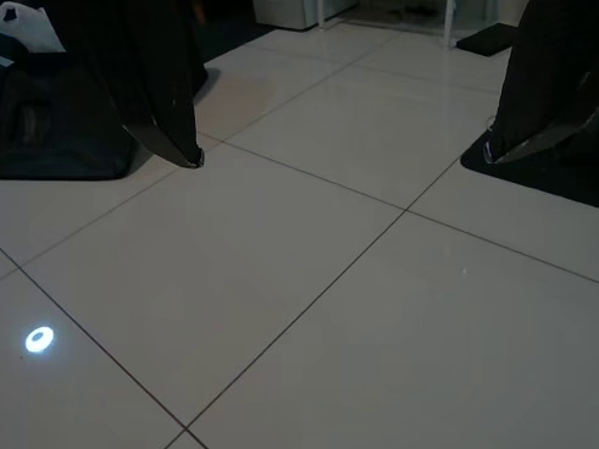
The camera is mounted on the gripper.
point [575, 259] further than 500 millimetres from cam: yep
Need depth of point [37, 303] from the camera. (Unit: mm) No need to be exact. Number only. 958
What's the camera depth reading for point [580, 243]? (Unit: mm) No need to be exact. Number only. 873
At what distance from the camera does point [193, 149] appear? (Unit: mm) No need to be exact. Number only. 110
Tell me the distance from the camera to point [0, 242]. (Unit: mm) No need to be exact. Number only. 1178
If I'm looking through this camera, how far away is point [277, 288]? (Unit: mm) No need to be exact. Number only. 894
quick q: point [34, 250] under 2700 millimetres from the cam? yep
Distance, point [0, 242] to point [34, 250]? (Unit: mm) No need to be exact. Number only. 133
